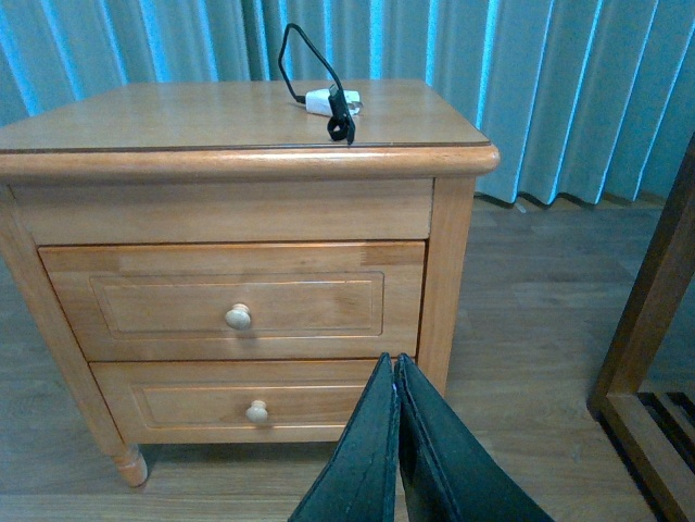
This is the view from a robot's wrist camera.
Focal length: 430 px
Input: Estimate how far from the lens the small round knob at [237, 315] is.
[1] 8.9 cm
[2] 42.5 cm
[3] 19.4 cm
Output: [2]
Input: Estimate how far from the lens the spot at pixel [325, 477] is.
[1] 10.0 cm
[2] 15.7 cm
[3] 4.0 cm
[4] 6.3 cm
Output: [4]
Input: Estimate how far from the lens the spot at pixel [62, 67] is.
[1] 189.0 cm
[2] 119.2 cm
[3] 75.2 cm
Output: [2]
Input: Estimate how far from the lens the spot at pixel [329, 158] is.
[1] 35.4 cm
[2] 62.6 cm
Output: [1]
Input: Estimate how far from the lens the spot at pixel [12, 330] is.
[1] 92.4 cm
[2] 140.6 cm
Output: [1]
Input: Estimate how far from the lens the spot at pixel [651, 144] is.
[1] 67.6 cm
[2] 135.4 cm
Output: [2]
